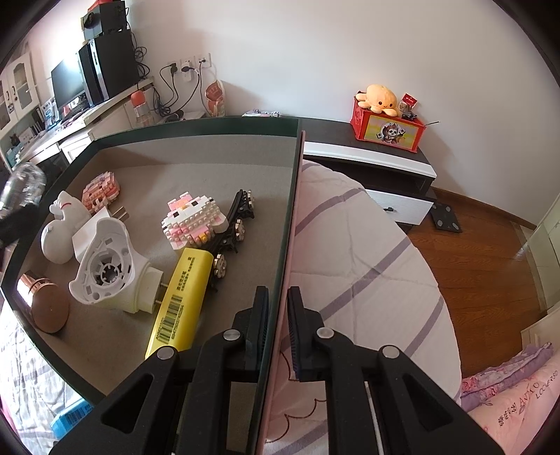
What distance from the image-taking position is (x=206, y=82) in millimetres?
874

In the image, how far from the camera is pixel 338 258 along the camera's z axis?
15.3cm

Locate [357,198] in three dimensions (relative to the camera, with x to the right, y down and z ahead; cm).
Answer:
(7.7, -3.9, 19.1)

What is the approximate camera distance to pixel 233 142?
199 mm

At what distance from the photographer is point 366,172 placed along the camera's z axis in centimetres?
86.7

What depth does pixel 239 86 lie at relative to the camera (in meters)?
0.902

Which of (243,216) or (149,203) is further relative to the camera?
(149,203)

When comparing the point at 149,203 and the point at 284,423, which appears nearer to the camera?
the point at 284,423

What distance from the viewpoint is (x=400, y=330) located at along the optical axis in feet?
0.392

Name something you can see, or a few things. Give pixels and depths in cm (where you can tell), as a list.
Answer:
- yellow highlighter [182,298]: 11.1 cm
- pink-and-white brick cat [193,221]: 13.7 cm
- orange plush octopus [382,98]: 69.2 cm
- black hair clip [238,228]: 15.1 cm
- white figurine [60,231]
- quilted bed cover [368,266]: 14.9 cm

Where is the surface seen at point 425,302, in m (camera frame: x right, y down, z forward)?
(0.113, 0.047, 0.130)

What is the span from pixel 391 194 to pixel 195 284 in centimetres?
96.7

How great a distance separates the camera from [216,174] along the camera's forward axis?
0.694ft

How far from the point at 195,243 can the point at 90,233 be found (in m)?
0.112

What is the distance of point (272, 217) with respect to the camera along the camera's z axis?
0.175m

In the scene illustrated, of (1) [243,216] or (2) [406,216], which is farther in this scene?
(2) [406,216]

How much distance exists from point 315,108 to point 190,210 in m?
1.093

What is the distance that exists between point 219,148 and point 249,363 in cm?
20.3
